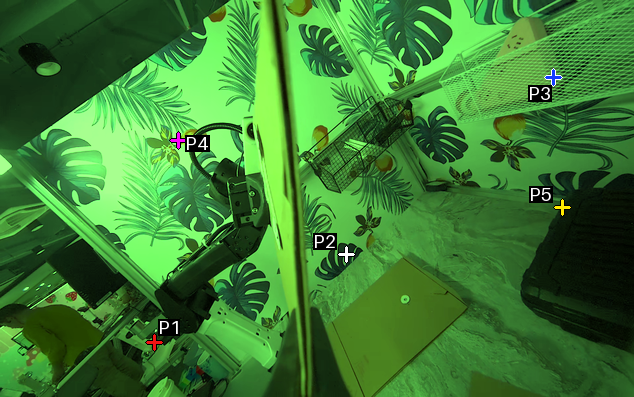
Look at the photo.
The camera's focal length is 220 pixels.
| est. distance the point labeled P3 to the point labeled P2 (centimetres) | 75.8 |
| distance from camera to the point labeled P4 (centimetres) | 71.7 |
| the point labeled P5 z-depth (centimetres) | 46.8 |
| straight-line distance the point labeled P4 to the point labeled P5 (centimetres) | 100.4 |
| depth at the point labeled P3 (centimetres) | 34.7 |
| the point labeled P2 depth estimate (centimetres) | 94.5 |
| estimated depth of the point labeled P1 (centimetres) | 119.9 |
